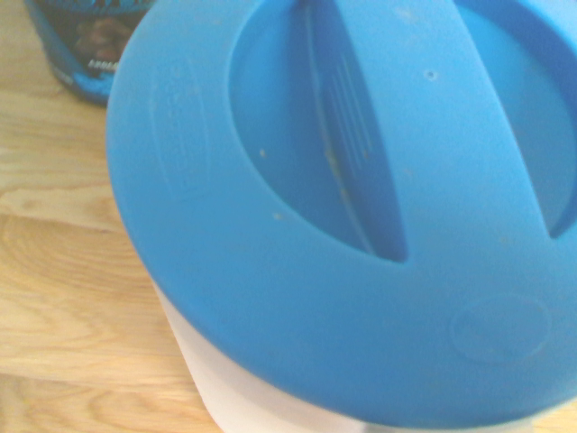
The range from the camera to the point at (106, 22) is 0.353m.
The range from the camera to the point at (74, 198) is 0.381m.
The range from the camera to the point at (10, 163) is 0.391m.
